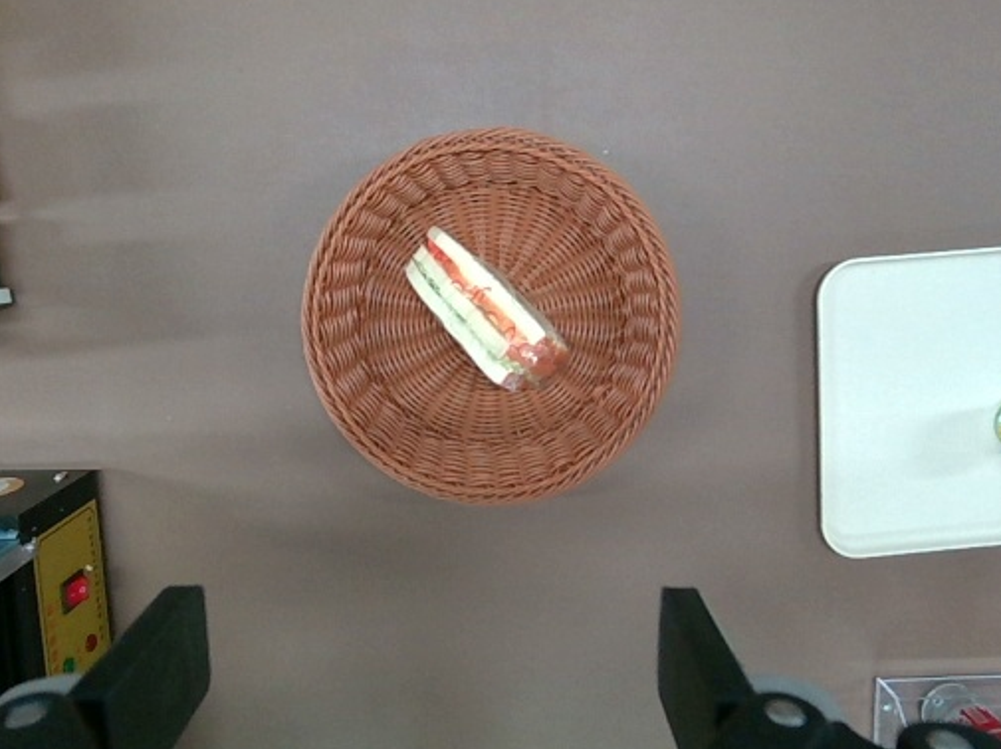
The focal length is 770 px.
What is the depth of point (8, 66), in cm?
58.5
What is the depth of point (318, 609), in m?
0.66
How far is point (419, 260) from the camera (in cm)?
57.5
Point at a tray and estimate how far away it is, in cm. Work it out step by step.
Position in the image: (928, 383)
Edges: (969, 251), (975, 548)
Size in the image = √((975 − 969)² + (548 − 251)²) = 297 px
True size ≈ 25.4 cm
Distance = focal length × true size / size in the image = 770 × 25.4 / 297 = 65.9 cm
